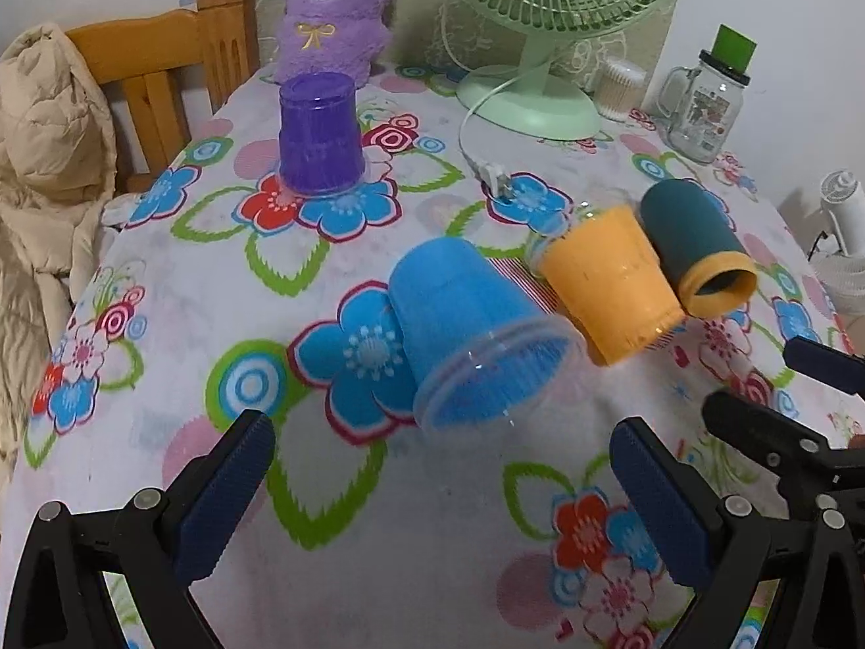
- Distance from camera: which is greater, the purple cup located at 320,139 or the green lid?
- The green lid.
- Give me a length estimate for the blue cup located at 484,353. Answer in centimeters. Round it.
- 9 centimetres.
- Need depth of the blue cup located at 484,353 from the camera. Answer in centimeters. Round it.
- 14 centimetres.
